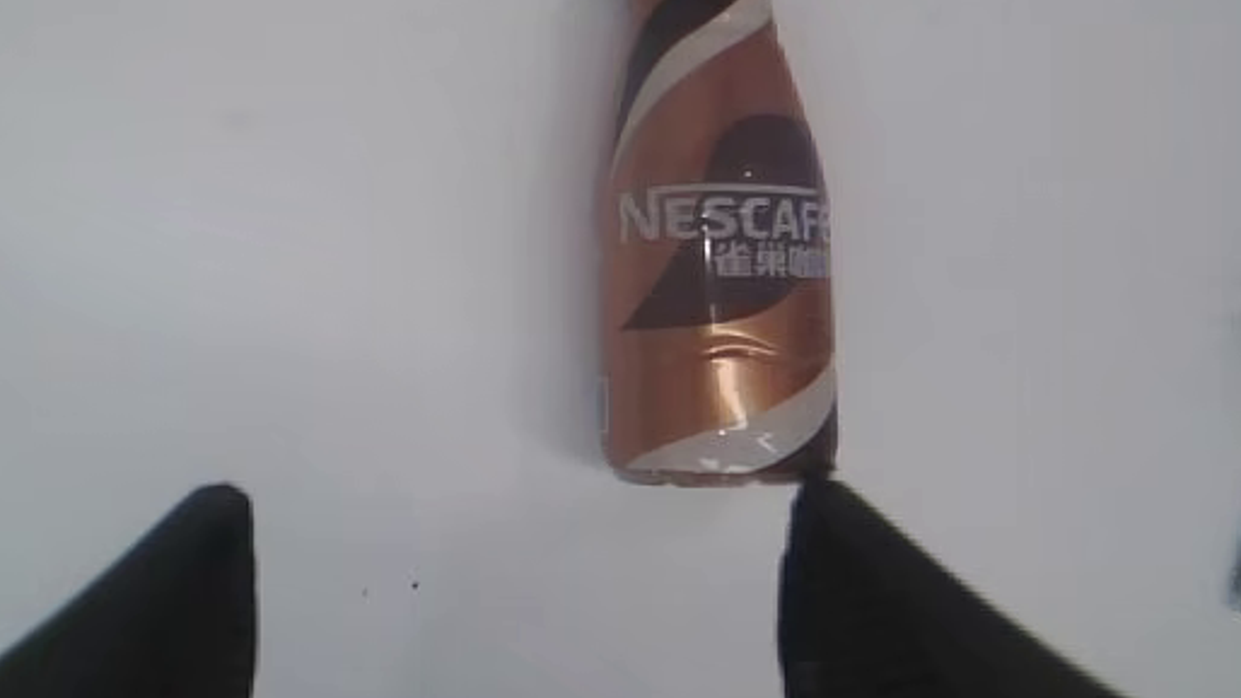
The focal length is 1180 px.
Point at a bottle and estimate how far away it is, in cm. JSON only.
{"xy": [715, 211], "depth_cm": 27.2}
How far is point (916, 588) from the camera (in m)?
0.096
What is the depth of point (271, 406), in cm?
30.6
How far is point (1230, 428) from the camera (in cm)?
35.0
